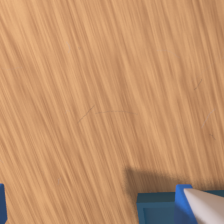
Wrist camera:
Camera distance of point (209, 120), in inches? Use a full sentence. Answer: The camera sees point (209, 120) at a depth of 6.8 in.
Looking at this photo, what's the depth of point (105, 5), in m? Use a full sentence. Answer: The camera sees point (105, 5) at a depth of 0.163 m.
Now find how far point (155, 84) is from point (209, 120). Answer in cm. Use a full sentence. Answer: The distance separating point (209, 120) and point (155, 84) is roughly 4.0 cm.
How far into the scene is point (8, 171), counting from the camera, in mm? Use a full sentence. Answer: Point (8, 171) lies at roughly 209 mm from the camera.
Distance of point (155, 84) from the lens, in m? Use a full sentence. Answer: Looking through the camera, point (155, 84) is about 0.172 m away.
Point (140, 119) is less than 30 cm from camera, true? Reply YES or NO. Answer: YES.
